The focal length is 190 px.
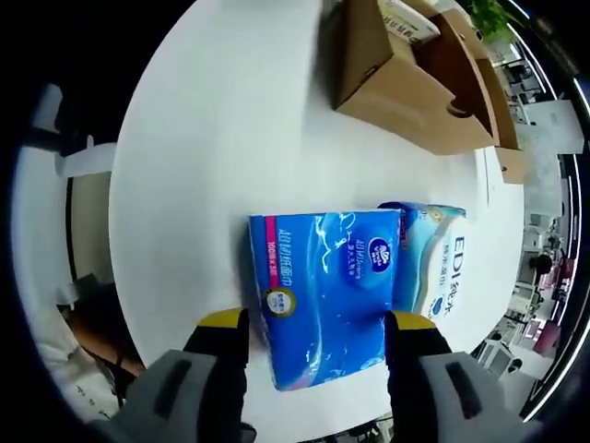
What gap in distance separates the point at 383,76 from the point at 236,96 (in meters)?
0.119

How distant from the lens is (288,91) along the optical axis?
0.146 metres

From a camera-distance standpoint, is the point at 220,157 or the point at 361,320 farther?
the point at 220,157

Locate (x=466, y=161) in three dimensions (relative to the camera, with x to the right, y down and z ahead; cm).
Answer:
(26.0, -10.6, 23.0)

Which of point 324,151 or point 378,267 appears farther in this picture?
point 324,151

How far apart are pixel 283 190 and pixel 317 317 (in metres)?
0.097

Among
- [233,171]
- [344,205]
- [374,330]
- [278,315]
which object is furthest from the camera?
[344,205]

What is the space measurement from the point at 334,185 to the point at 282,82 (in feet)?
0.358

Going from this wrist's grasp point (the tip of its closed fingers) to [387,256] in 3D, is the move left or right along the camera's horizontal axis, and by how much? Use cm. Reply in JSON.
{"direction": "right", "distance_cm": 3.8}

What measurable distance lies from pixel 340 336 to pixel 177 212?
5.83 inches

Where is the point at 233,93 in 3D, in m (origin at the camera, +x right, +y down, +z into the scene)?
(-0.065, -0.114, 0.132)

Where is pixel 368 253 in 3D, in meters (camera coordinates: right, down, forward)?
(0.035, 0.016, 0.108)

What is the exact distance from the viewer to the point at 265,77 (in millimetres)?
138

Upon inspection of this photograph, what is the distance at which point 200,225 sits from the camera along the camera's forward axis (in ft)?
0.441

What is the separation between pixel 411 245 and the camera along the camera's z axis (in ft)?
0.404

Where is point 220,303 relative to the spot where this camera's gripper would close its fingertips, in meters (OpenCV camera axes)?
(-0.084, 0.010, 0.014)

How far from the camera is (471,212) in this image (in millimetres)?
239

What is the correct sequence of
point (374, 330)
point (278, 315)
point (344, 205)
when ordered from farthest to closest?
point (344, 205) → point (374, 330) → point (278, 315)

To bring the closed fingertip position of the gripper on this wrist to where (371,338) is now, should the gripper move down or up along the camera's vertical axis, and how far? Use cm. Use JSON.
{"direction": "down", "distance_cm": 2.5}

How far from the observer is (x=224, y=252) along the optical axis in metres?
0.141

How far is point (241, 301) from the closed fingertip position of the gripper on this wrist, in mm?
70

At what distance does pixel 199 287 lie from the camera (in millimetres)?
136

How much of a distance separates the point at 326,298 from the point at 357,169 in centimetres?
11.9

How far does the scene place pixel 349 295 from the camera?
106 mm

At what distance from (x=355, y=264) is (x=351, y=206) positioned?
76 millimetres

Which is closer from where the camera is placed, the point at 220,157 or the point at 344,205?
the point at 220,157

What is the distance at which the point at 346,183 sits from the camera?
0.547ft
